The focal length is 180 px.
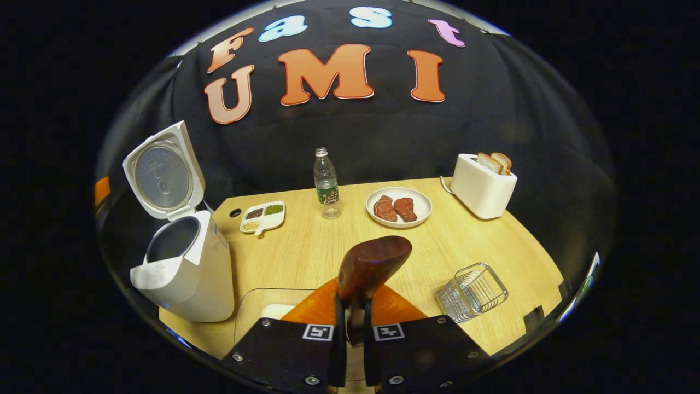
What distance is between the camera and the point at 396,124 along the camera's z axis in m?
0.632

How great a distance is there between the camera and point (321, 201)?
483mm

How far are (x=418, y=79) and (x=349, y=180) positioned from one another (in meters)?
0.601

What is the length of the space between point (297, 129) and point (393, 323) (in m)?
0.728

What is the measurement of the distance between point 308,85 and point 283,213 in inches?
21.66

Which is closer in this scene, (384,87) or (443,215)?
(443,215)

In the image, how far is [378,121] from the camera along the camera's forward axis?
62.4 cm

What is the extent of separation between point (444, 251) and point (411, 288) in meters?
0.135

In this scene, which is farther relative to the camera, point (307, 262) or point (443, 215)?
point (443, 215)

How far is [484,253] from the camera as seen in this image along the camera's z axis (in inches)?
12.50

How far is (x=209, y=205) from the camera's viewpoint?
0.830 meters

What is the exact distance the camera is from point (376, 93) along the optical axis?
55.4cm

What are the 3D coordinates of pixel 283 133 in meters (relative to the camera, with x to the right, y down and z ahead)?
(-0.281, -0.313, 0.637)

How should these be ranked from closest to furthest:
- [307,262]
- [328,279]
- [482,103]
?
[328,279] → [307,262] → [482,103]

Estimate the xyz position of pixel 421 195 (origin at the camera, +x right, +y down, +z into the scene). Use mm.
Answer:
(231, -18, 545)

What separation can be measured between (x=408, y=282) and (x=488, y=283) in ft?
0.550

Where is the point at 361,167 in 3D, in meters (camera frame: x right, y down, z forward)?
(0.042, -0.160, 0.745)

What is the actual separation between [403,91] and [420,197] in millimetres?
475

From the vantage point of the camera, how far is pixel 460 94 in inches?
20.88

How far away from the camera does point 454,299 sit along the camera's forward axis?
19.3cm

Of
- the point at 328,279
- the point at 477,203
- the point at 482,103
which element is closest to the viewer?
the point at 328,279

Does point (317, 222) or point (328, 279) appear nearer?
point (328, 279)

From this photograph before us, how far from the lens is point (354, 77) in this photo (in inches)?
20.10
